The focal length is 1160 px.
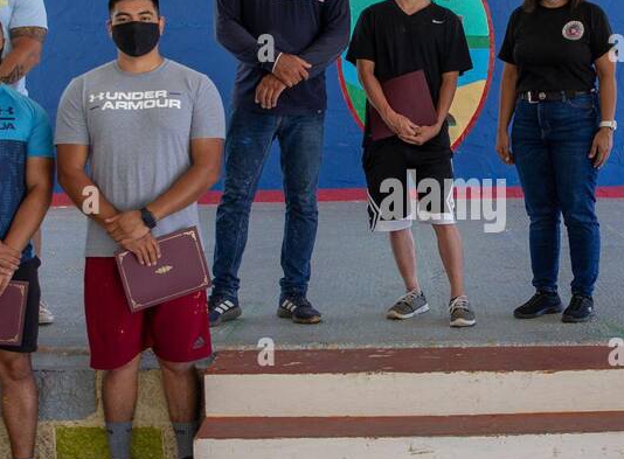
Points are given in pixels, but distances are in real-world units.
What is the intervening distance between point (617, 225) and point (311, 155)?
10.9 ft

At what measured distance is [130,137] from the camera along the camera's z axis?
152 inches

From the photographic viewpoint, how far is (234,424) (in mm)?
3877

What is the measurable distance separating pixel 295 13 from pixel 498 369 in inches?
62.8

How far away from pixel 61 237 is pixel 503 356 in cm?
390

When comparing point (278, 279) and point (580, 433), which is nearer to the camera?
point (580, 433)

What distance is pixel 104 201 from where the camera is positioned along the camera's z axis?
384cm

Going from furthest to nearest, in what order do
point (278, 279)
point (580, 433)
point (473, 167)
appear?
point (473, 167) > point (278, 279) > point (580, 433)

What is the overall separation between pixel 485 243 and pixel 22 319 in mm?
3324

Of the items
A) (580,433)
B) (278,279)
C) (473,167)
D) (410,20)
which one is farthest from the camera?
(473,167)

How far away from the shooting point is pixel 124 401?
4.00m

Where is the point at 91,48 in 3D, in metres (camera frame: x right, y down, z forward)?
(-1.63, -1.36, 9.02)

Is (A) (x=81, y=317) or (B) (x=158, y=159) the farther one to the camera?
(A) (x=81, y=317)

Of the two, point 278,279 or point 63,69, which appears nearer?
point 278,279

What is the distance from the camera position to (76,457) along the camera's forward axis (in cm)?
433

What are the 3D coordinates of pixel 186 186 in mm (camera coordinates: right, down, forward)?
(-401, -139, 3839)

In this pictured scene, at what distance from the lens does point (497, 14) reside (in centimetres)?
876

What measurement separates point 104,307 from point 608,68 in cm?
205

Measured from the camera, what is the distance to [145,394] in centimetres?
425

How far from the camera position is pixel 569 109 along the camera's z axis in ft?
14.2

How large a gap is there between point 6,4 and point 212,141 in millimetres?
1136

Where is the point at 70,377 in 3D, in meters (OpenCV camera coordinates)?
(-0.85, 0.53, 4.26)

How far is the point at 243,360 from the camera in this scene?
4.05 metres
